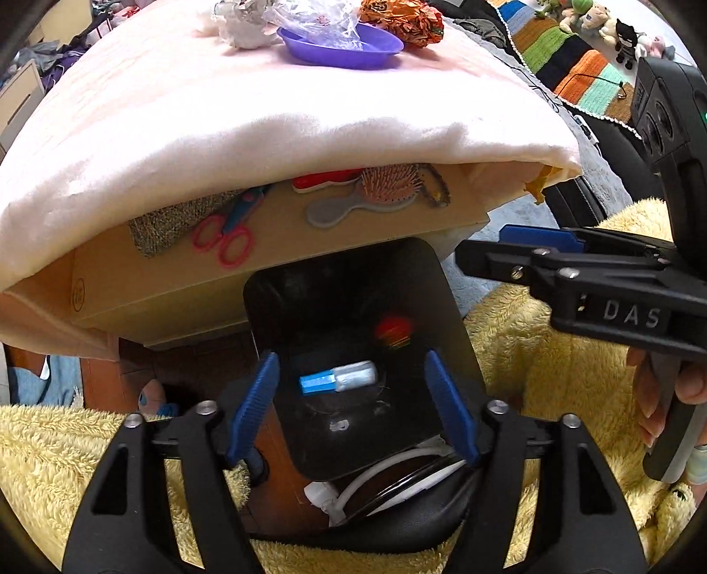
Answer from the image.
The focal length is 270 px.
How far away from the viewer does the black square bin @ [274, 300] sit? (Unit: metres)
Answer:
0.23 metres
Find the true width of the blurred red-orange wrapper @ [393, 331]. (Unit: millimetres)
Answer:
34 millimetres
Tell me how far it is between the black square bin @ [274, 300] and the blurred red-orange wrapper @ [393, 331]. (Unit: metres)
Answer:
0.11 metres
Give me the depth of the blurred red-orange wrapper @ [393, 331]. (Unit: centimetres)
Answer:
24 centimetres
